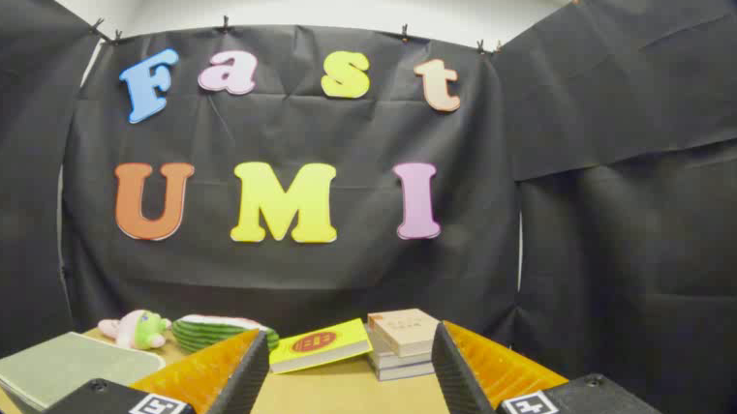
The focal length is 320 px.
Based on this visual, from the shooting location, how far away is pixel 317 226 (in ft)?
3.44

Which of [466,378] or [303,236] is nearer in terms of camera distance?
[466,378]

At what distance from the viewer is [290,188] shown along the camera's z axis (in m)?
1.05

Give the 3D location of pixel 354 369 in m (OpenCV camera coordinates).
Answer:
(-0.026, 0.427, 0.642)

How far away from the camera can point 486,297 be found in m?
1.11

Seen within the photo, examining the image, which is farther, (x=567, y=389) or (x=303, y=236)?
(x=303, y=236)

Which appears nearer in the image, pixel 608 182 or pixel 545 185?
pixel 608 182

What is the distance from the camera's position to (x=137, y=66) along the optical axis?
3.166 feet

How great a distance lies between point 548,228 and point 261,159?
1061 millimetres

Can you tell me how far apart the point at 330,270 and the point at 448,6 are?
1583mm

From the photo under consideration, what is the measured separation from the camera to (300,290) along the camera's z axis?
3.311 ft

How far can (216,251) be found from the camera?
98.0 centimetres

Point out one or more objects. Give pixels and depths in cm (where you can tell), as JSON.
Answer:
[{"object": "watermelon slice", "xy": [220, 330], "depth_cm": 68.2}, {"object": "flat grey-green board", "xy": [65, 366]}]

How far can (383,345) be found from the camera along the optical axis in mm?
667

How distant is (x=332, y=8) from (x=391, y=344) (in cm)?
154.5

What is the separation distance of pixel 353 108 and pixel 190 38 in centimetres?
83.3

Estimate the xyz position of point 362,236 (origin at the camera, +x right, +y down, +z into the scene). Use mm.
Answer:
(-19, 114, 1069)

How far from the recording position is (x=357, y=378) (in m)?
0.59
